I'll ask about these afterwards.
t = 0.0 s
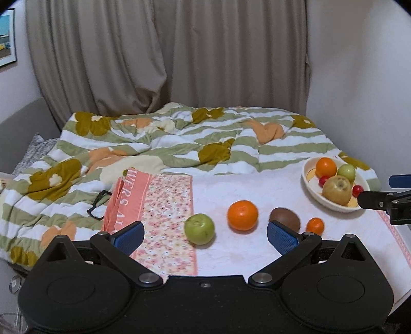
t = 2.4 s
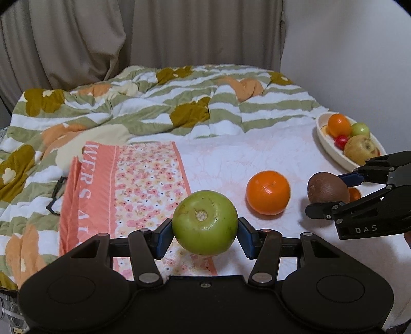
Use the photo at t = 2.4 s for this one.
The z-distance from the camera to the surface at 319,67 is 862mm.
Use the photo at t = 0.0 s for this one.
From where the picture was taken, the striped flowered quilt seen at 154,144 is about 953mm away.
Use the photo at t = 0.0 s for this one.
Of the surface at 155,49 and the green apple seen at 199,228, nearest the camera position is the green apple seen at 199,228.
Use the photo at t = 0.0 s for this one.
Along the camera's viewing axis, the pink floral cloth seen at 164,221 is 371mm out.
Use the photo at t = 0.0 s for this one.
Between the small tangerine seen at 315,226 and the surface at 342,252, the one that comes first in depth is the surface at 342,252.
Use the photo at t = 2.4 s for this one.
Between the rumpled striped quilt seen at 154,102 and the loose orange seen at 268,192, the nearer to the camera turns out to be the loose orange.
